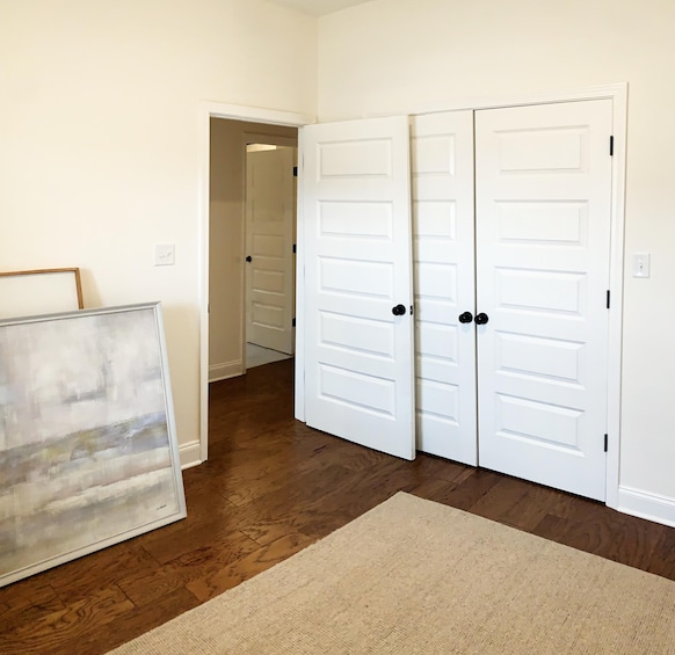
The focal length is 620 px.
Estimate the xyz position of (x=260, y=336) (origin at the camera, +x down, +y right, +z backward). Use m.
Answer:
(0.11, -0.88, -7.03)

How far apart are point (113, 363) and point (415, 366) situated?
6.15 feet

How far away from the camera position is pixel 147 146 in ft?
11.0

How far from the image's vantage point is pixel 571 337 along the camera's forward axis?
3.30 meters

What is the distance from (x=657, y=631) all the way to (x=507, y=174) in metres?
2.29

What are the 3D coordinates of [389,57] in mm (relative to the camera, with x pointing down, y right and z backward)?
(-1697, 324, -3900)

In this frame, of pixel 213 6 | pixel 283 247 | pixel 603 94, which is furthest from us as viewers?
pixel 283 247

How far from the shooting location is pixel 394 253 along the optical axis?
3782 millimetres

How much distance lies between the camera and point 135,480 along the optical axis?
9.79 ft

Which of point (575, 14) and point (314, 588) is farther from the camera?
point (575, 14)

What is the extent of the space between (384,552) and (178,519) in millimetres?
1063

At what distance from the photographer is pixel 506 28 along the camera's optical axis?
3.36 meters

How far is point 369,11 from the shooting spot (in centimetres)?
396

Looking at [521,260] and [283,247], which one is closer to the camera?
[521,260]

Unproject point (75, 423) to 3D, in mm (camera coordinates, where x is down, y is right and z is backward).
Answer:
(445, -1207, -2826)

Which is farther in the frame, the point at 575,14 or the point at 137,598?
the point at 575,14

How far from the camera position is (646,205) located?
298 cm

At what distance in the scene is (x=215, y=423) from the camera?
4561 mm

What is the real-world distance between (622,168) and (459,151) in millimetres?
915

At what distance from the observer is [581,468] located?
3347 mm

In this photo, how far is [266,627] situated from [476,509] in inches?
55.1

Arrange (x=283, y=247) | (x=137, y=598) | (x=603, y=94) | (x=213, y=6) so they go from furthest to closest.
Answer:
(x=283, y=247)
(x=213, y=6)
(x=603, y=94)
(x=137, y=598)

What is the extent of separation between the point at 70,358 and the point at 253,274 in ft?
13.6
